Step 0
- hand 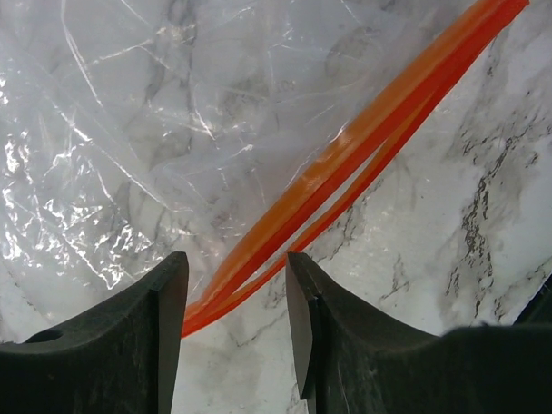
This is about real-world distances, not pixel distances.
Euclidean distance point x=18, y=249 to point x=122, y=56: 5.2 inches
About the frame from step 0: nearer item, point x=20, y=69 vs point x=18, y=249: point x=20, y=69
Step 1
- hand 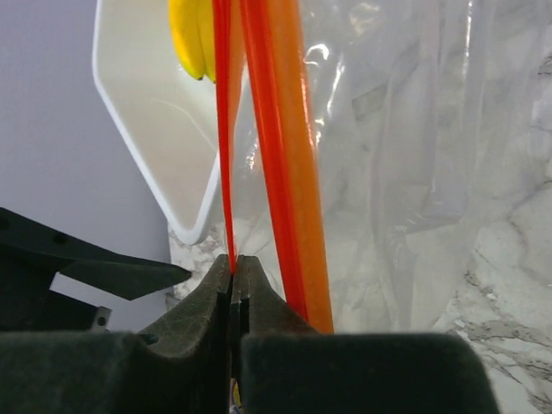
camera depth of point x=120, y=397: 1.2 inches
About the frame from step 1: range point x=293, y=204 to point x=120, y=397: 2.9 inches
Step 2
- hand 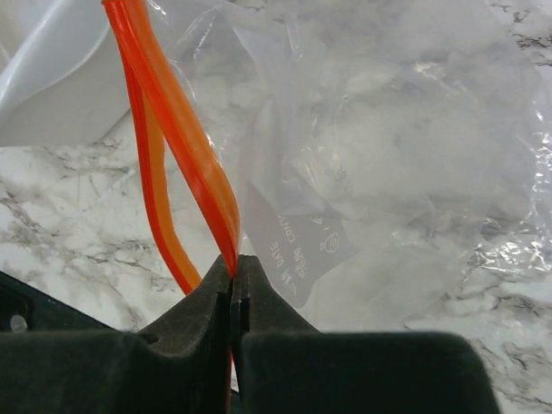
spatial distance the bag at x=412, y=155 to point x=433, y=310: 4.5 inches
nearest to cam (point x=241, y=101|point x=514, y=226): point x=514, y=226
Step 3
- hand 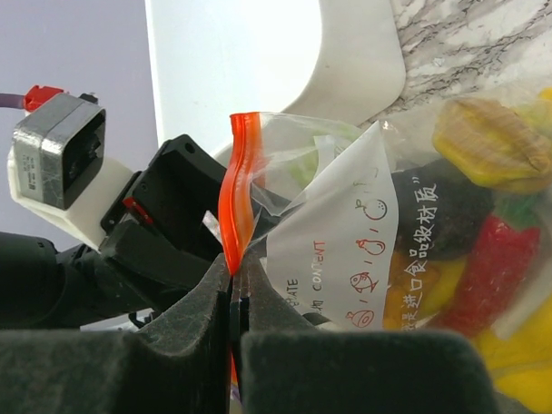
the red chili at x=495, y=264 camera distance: 8.1 inches
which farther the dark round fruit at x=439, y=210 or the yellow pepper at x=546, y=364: the yellow pepper
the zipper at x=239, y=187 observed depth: 6.0 inches
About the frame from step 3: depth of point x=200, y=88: 21.8 inches
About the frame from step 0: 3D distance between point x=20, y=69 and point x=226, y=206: 4.8 inches
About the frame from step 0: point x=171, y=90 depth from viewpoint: 7.2 inches
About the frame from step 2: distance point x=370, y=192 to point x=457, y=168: 2.4 inches
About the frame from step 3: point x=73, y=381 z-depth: 1.2 inches
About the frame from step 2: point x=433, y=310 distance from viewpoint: 11.4 inches
